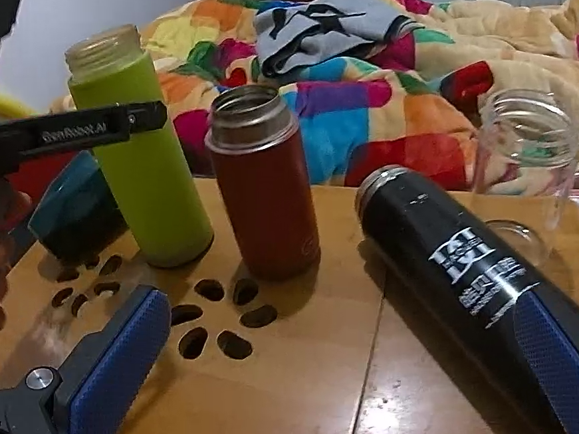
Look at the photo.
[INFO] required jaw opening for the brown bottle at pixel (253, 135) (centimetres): 5.5
